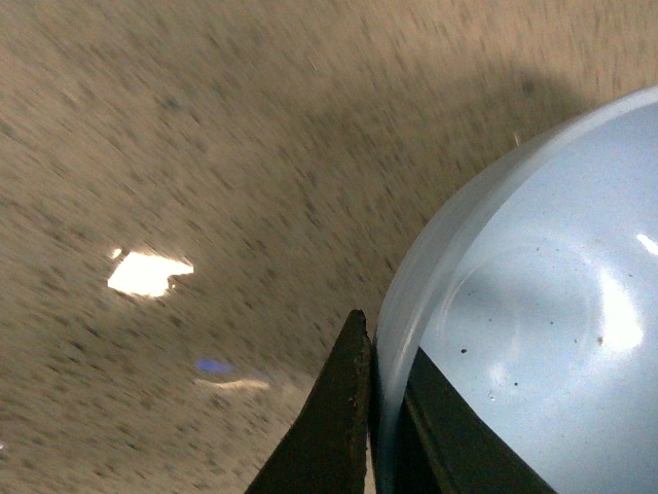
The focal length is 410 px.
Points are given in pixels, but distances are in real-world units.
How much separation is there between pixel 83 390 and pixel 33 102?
0.085 metres

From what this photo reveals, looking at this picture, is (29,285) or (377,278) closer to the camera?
(29,285)

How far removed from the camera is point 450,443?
6.2 centimetres

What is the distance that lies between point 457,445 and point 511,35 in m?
0.148

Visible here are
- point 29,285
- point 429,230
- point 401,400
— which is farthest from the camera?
point 29,285

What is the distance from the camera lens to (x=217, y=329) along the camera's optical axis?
0.133m

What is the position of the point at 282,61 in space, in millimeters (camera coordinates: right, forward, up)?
(-15, 129, 61)

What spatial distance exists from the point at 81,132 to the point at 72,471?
0.338 feet

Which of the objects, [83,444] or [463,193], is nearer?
[463,193]

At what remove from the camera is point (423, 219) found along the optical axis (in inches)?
5.83

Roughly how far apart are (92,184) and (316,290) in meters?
0.076

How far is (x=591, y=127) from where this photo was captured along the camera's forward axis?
0.070m

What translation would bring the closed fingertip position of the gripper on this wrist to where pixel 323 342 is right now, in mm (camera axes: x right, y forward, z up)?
(-12, 41, -13)

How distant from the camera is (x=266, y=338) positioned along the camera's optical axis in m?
0.137

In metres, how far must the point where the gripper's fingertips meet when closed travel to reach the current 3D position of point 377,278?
0.046

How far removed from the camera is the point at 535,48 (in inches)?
6.01

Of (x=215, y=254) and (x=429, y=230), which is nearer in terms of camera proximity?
(x=429, y=230)

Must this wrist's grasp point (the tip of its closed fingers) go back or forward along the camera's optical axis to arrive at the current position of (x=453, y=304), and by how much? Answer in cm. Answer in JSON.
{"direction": "forward", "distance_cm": 3.0}

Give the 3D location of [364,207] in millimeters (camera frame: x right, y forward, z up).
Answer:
(12, 142, 16)

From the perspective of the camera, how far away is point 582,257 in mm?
132

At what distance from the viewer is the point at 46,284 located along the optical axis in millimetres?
119

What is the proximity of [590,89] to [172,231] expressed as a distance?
16.7cm

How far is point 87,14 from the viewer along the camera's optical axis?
114mm

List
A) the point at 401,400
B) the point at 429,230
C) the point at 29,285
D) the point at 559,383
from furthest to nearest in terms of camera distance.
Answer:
the point at 559,383, the point at 29,285, the point at 429,230, the point at 401,400

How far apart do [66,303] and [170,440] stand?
0.178 feet

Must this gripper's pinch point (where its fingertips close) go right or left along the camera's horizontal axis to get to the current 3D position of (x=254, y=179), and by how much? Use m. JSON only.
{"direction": "left", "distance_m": 0.034}

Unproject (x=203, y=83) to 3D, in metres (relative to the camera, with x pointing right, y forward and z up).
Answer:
(-0.038, 0.124, 0.051)
